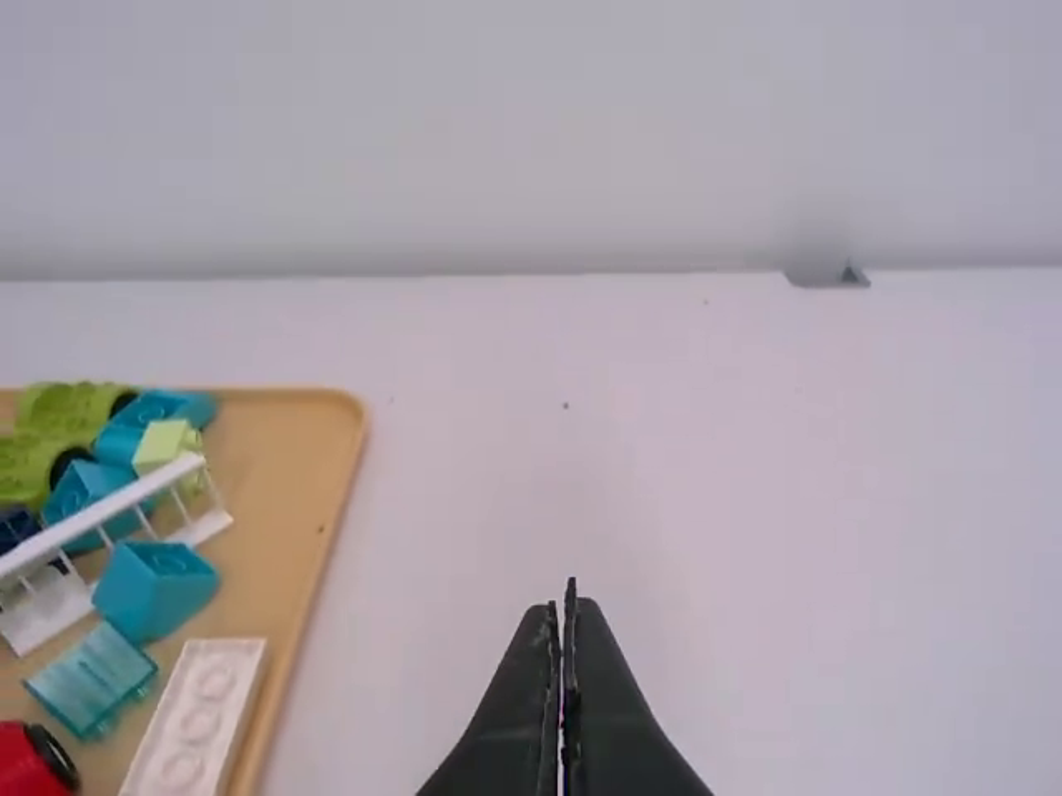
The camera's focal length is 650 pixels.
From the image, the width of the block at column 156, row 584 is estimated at four centimetres.
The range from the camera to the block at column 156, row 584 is twenty-six centimetres.
